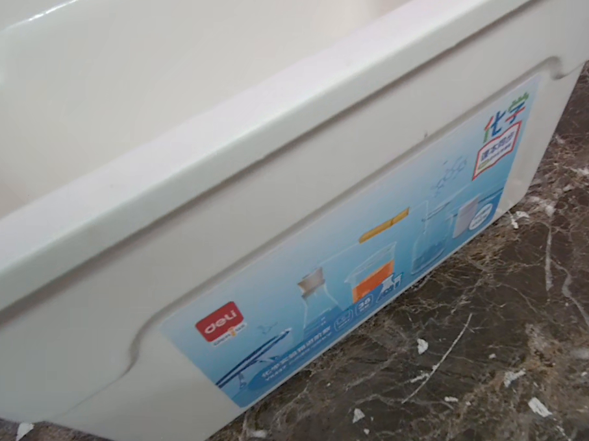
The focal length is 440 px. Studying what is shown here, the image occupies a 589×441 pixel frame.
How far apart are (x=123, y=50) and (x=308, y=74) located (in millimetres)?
221

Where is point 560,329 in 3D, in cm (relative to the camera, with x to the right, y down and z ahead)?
(15.2, 5.8, 22.4)

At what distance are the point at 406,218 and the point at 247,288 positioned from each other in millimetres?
78

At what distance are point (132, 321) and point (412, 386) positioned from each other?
0.153m

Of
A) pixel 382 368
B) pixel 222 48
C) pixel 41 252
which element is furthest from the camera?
pixel 222 48

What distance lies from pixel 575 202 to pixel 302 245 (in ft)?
0.719

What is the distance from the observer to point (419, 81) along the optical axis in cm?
13.7

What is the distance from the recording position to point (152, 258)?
0.123 metres

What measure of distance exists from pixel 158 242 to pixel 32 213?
0.029 metres

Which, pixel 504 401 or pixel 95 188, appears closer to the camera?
pixel 95 188

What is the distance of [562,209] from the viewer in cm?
27.3

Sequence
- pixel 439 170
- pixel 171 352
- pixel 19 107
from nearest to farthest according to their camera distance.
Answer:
pixel 171 352, pixel 439 170, pixel 19 107

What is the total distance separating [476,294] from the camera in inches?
9.83

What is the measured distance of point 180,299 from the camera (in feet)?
0.470

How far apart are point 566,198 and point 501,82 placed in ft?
0.519

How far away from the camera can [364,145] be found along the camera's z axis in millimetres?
142

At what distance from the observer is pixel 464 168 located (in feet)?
0.638

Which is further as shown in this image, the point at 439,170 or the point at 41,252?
the point at 439,170

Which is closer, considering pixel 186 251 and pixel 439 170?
pixel 186 251

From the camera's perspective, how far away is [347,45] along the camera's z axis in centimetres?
11.2

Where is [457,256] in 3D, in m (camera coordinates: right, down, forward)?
(0.105, 0.022, 0.269)

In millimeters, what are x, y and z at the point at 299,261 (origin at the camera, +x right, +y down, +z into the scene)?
(2, 15, 166)

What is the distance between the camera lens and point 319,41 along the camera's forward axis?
1.173 ft
